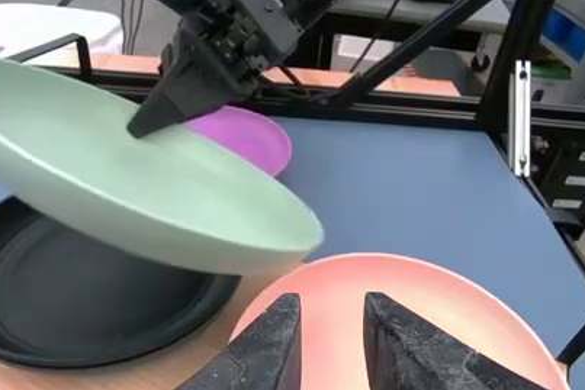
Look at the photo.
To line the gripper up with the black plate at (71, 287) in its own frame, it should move 6.4 inches left and 3.4 inches down.
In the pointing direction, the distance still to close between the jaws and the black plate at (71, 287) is 7.7 inches.
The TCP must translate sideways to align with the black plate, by 6.4 inches left.
